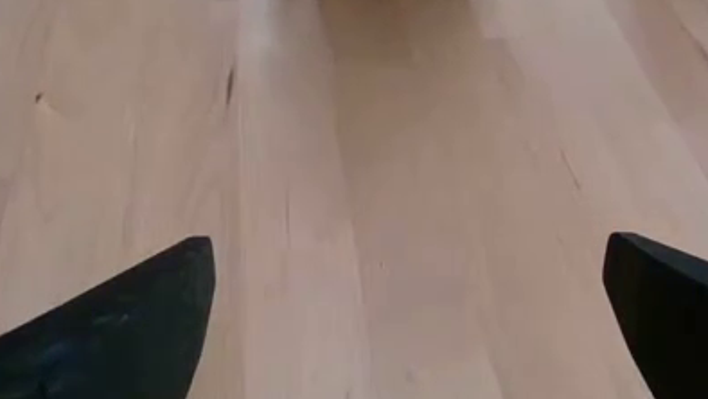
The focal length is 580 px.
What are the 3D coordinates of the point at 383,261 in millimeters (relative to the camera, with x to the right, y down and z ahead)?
(12, 25, 244)

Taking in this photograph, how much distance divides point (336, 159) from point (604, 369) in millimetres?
141

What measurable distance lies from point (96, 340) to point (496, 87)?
0.278m

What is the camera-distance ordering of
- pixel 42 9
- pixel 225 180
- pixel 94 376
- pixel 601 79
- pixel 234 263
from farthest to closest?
pixel 601 79 → pixel 42 9 → pixel 225 180 → pixel 234 263 → pixel 94 376

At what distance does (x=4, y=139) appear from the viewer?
246 millimetres

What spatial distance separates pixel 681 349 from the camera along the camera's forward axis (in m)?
0.087

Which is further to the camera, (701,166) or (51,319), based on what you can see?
(701,166)

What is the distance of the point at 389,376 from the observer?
0.217 metres

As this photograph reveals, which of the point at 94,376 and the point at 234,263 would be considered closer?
the point at 94,376

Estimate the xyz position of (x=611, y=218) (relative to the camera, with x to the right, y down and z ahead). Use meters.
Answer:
(0.121, 0.009, 0.275)

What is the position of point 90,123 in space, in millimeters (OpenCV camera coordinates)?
(-119, -35, 258)

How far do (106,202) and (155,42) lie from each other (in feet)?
0.321

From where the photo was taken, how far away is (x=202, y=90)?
0.279 metres

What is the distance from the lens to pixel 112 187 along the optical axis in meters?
0.242

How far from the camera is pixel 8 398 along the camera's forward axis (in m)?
0.055

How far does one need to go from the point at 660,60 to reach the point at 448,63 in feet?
0.448

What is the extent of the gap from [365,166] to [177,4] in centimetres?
14.3

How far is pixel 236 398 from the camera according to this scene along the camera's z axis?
204 mm

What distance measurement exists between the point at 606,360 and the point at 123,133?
225mm

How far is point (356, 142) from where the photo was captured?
0.276 meters

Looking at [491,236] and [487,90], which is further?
[487,90]

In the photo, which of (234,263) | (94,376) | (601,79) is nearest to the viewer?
(94,376)

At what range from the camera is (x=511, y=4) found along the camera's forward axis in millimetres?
357
